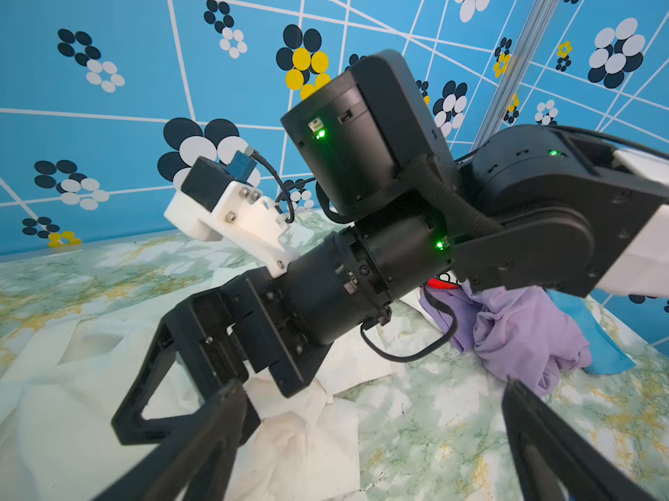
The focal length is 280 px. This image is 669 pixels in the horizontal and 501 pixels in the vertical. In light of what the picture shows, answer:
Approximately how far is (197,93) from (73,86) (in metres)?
0.141

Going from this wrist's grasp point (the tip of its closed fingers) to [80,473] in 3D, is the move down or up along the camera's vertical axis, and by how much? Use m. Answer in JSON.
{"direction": "down", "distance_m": 0.110}

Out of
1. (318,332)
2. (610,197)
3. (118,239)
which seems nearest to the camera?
(610,197)

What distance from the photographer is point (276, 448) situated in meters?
0.324

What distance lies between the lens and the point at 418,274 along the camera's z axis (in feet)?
0.522

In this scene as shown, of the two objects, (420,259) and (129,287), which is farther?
(129,287)

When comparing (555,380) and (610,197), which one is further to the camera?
(555,380)

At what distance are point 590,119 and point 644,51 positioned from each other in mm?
139

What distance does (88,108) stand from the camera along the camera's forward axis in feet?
1.406

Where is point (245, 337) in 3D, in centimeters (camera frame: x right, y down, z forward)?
(-4.4, 4.1, 15.4)

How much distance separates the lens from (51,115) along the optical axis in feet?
1.381

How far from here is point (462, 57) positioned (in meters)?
0.600

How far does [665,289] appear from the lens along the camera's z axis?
11.2 centimetres

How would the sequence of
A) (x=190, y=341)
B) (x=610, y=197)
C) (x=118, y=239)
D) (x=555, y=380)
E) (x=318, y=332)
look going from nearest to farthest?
(x=610, y=197), (x=190, y=341), (x=318, y=332), (x=555, y=380), (x=118, y=239)

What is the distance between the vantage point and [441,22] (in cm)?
53.1

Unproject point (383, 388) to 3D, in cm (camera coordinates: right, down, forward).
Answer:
(7.2, 17.9, 39.9)

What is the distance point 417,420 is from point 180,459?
1.221 feet

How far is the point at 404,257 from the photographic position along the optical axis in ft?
0.512

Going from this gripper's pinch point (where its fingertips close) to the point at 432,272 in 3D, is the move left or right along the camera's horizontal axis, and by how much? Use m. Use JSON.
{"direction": "right", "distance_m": 0.046}

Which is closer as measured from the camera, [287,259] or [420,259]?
[420,259]

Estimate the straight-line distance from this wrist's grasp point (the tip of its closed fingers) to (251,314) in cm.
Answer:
7.9

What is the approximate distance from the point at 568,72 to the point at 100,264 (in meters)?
1.008

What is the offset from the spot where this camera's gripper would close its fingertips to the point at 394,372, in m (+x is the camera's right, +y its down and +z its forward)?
(0.079, 0.122, 0.319)

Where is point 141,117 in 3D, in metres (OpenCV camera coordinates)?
(-0.287, -0.190, 0.458)

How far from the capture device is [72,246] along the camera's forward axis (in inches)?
20.68

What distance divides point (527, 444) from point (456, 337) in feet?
1.374

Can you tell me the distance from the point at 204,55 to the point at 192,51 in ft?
0.051
